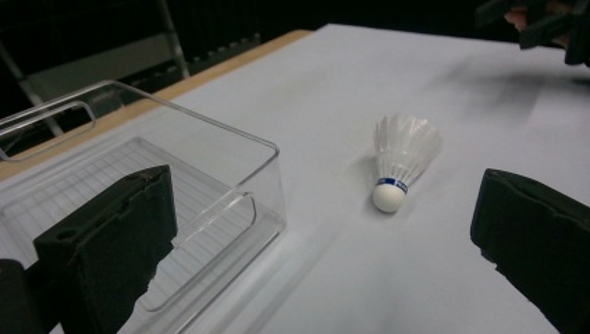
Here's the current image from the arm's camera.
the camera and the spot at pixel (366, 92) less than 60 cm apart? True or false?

True.

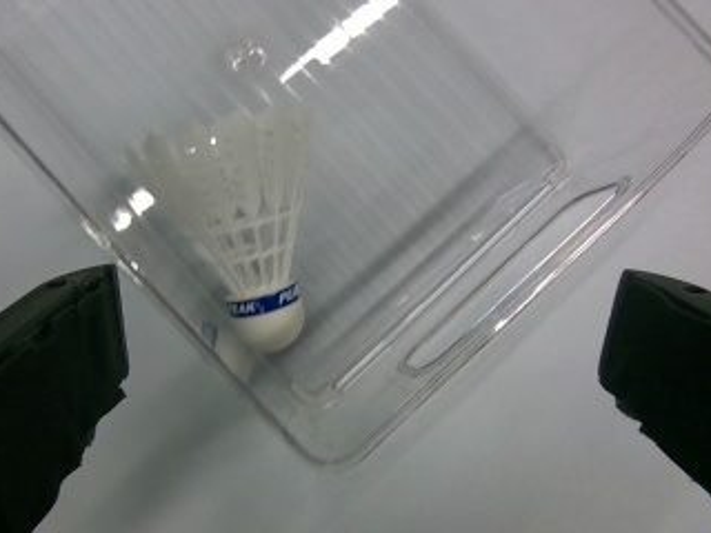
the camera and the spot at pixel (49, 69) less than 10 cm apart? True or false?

False.

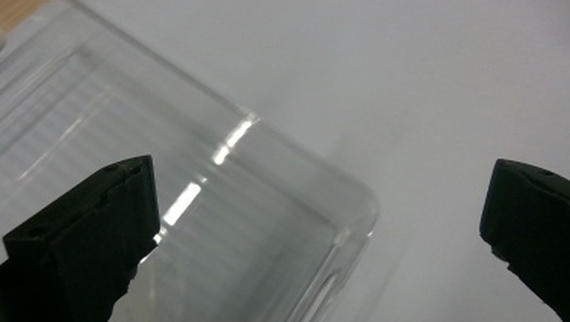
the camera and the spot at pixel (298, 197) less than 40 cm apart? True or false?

True.

